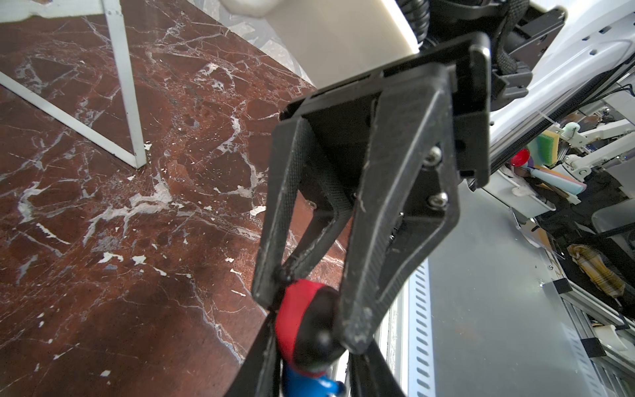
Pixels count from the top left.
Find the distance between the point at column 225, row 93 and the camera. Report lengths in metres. Approx. 0.408 metres
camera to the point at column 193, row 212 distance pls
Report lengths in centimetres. Approx. 26.1 centimetres
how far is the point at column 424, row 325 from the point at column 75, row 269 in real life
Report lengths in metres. Approx. 0.390 metres
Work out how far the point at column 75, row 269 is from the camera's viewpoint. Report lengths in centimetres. Approx. 19.1 centimetres
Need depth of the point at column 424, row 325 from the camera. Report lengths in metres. Approx. 0.307 metres
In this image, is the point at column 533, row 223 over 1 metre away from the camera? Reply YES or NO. NO
